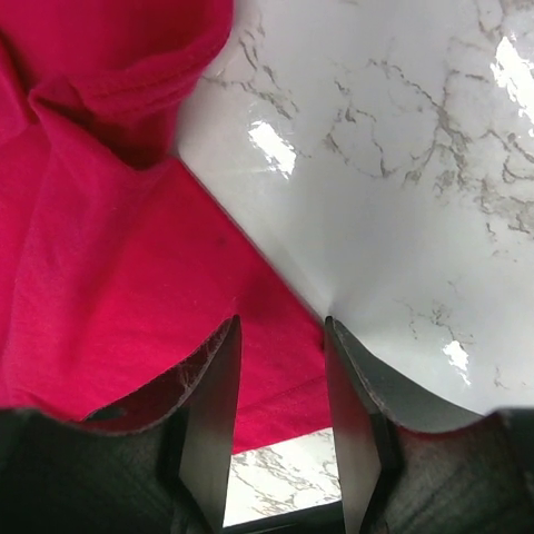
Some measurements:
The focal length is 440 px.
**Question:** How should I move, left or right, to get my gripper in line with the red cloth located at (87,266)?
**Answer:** left

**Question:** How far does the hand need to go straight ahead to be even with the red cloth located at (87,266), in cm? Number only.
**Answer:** 1.7

